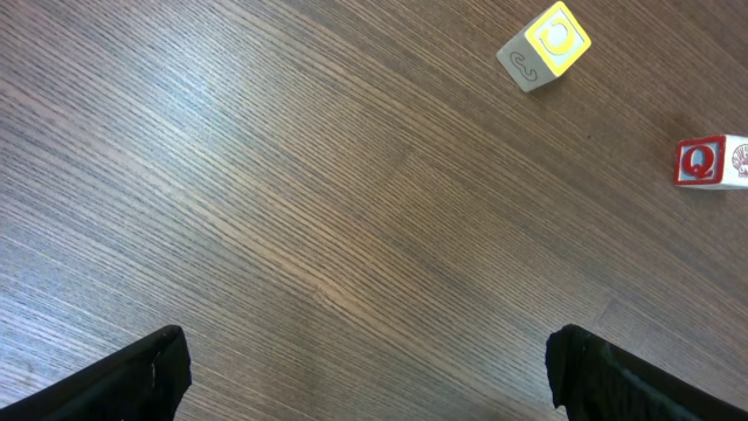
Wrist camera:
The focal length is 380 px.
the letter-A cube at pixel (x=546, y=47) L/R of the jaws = Right.
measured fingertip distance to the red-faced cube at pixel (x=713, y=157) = 25.4 cm.
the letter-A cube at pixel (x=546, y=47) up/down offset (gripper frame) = Up by 6.3 cm.
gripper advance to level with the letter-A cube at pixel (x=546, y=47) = 14.5 cm.
